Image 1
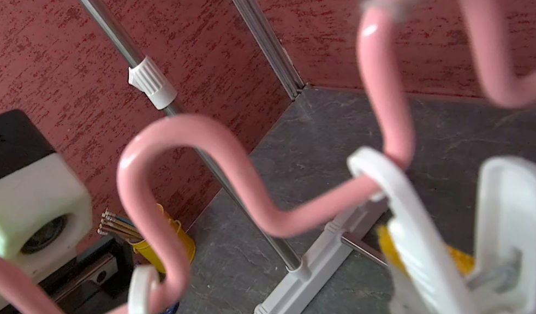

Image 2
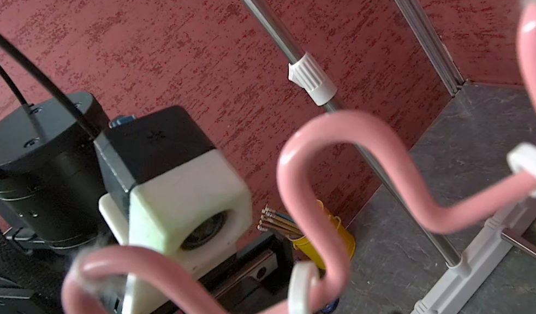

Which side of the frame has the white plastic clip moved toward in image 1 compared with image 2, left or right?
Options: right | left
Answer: left
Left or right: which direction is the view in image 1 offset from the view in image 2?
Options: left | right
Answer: right
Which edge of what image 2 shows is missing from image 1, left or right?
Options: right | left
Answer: left
